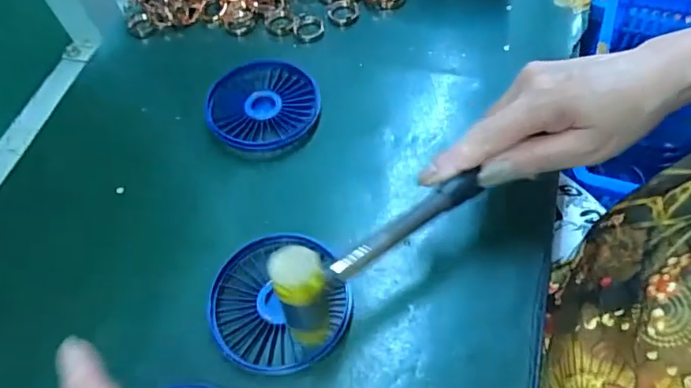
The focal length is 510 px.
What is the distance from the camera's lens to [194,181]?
382mm

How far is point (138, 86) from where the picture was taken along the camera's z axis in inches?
16.86

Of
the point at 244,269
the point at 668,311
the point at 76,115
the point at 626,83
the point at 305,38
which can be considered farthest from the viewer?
the point at 305,38

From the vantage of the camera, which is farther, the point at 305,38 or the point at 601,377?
the point at 305,38

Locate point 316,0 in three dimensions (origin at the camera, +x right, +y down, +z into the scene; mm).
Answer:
(-26, -177, 468)

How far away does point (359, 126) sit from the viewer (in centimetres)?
39.2

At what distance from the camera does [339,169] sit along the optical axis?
0.37 metres

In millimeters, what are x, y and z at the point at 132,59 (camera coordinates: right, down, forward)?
(-185, -117, 445)

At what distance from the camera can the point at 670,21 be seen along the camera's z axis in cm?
96.4

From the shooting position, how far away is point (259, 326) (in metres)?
0.31

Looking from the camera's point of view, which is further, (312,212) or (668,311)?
(312,212)

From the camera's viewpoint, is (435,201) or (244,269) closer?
(435,201)

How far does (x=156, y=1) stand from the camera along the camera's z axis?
1.543 ft

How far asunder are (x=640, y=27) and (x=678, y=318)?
0.97m

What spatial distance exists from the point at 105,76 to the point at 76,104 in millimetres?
36

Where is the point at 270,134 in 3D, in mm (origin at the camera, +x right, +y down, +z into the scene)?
(-58, -46, 393)

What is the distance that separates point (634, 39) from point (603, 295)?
955 mm

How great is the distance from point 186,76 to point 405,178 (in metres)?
0.21

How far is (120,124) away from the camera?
1.339 ft

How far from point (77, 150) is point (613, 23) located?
0.97m

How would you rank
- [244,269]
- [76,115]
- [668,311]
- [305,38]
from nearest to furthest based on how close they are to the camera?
[668,311] → [244,269] → [76,115] → [305,38]

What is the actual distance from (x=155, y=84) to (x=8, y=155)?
12.5cm

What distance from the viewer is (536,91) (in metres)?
0.28
